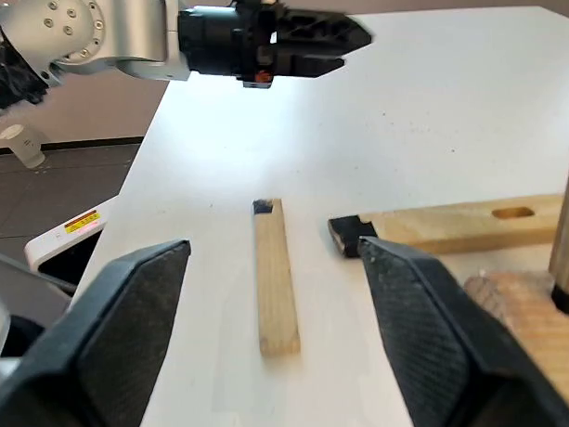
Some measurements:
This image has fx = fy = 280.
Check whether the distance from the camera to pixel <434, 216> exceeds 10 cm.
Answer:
Yes
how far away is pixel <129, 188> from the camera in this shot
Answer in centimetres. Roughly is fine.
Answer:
28 cm
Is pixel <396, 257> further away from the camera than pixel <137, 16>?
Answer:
No
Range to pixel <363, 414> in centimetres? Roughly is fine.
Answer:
14 cm
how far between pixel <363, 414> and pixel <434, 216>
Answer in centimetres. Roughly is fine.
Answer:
14 cm
